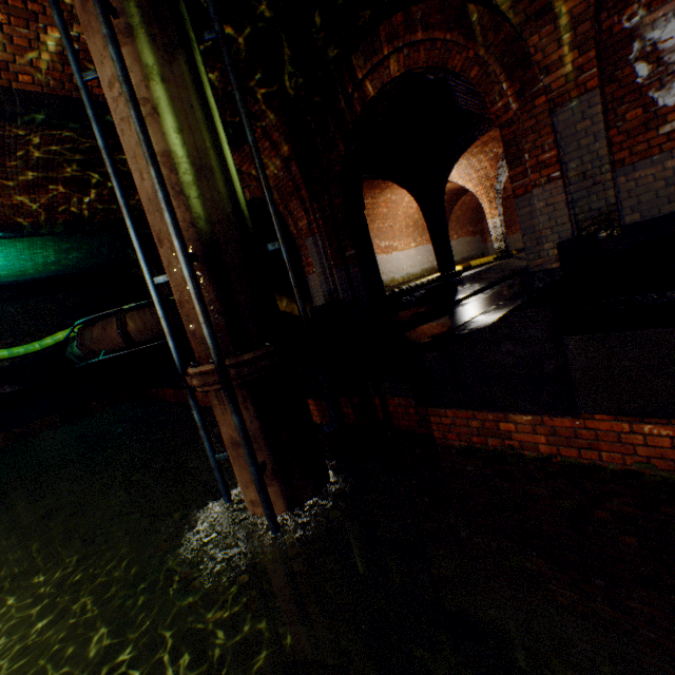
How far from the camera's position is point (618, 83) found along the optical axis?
12.4 ft

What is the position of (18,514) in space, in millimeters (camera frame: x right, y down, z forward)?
(-12141, 6723, 12844)

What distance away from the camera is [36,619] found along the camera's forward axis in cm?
920

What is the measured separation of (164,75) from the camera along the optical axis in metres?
3.04

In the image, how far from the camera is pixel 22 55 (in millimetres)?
3971

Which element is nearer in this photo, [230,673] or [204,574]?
[230,673]

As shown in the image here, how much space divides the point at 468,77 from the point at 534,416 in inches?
186

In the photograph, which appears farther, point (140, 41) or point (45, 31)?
point (45, 31)

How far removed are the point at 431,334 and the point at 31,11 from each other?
20.5ft

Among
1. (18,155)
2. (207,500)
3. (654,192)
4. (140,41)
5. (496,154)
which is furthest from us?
(496,154)

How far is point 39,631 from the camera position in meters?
8.73

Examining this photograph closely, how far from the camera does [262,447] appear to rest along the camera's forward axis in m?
3.44

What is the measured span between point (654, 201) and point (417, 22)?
405 cm

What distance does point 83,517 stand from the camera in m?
13.3

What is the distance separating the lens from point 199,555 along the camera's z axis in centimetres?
927

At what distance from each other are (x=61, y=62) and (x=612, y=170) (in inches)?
270

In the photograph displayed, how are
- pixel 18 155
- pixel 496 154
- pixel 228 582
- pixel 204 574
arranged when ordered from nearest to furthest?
1. pixel 18 155
2. pixel 228 582
3. pixel 204 574
4. pixel 496 154

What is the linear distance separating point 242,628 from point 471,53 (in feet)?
35.1

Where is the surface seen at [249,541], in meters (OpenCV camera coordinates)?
(-0.86, 1.98, 3.28)

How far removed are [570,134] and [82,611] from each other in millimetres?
14468

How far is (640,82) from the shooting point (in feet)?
12.0

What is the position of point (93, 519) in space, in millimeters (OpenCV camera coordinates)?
(-9557, 7122, 13211)

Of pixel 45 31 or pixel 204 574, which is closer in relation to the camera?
pixel 45 31
